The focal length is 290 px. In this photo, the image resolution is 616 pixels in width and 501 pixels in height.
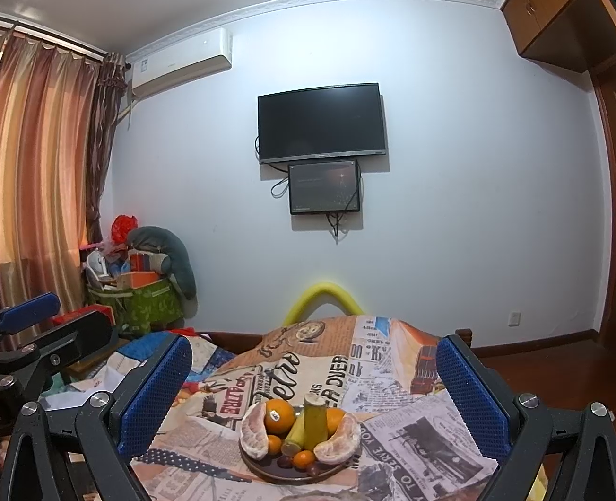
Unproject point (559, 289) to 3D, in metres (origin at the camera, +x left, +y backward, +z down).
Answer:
(-1.720, -1.440, 0.256)

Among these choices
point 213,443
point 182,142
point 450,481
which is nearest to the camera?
point 450,481

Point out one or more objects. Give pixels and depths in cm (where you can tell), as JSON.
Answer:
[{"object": "curtains", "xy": [13, 156]}, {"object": "dark round plate", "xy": [273, 472], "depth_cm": 34.3}]

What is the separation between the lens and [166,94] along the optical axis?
181.5 centimetres

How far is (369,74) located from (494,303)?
1.62 metres

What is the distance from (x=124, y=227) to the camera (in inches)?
74.64

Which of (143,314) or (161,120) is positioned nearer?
(143,314)

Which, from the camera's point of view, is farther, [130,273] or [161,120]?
[161,120]

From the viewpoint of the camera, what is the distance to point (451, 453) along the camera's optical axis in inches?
13.96

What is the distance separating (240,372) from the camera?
748 millimetres

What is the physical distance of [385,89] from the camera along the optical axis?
5.017 feet

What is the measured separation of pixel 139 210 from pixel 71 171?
0.65 metres

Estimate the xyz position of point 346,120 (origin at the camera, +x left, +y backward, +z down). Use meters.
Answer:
(-0.216, -1.528, -0.733)

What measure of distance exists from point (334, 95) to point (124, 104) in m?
1.79

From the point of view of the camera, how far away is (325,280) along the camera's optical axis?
1.74m

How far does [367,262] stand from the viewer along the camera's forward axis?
5.510ft

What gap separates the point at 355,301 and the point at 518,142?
4.806 ft

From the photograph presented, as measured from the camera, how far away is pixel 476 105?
142.3cm
